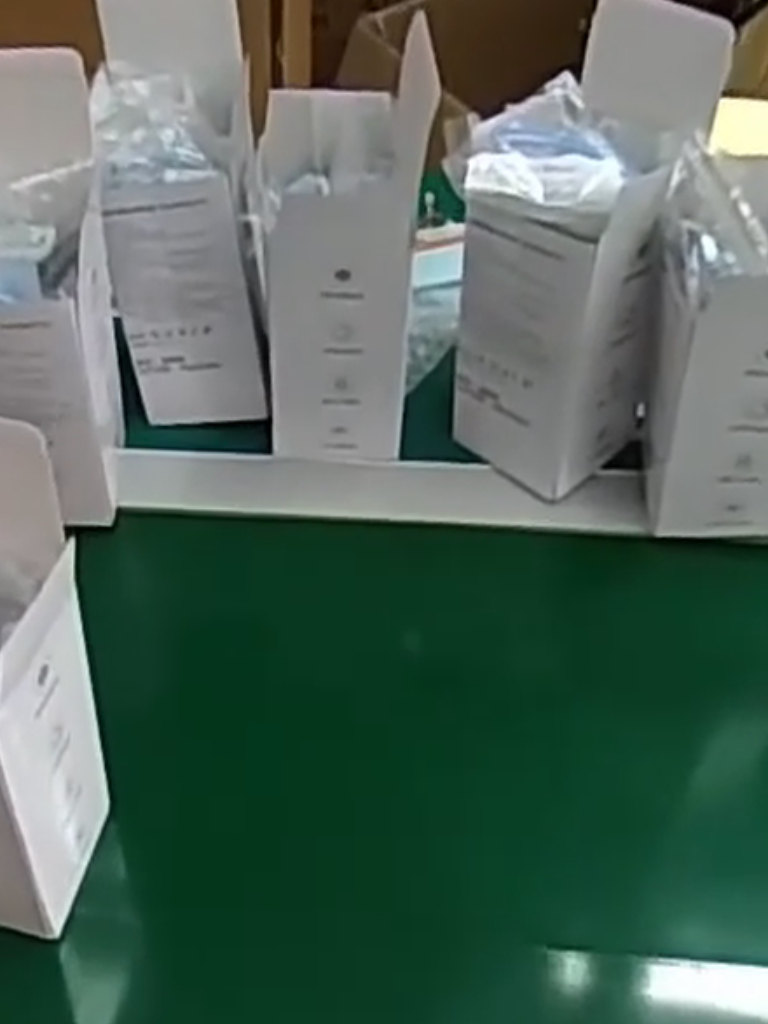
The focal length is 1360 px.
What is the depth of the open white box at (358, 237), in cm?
70.3
